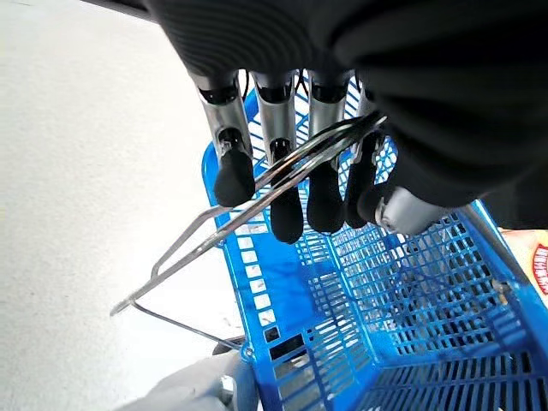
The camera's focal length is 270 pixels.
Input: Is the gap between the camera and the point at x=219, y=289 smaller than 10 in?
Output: No
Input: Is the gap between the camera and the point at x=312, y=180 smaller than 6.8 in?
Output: Yes
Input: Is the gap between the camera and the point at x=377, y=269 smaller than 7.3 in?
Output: No
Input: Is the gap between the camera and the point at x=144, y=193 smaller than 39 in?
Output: Yes
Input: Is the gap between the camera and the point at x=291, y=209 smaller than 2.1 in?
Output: No
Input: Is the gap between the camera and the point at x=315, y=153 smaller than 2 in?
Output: No
